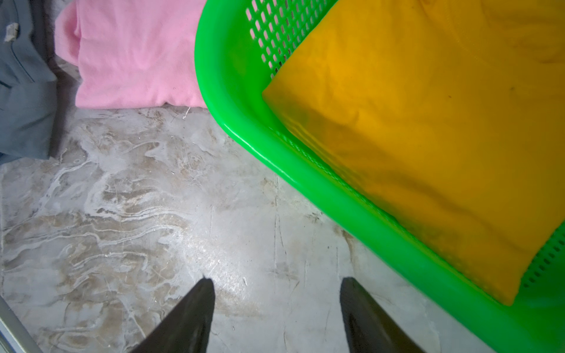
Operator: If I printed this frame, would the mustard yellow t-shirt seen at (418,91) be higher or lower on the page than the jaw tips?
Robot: higher
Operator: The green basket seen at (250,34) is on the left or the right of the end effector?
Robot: left
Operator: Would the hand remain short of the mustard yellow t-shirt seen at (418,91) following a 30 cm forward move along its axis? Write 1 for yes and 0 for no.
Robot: 0
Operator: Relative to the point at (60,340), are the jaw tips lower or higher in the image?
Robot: higher
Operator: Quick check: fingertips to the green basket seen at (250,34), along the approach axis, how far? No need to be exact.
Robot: 4 in
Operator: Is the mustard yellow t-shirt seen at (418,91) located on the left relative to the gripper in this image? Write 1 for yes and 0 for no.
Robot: 0
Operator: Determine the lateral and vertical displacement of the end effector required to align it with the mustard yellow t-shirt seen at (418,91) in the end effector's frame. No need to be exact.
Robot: right by 5 in, up by 3 in
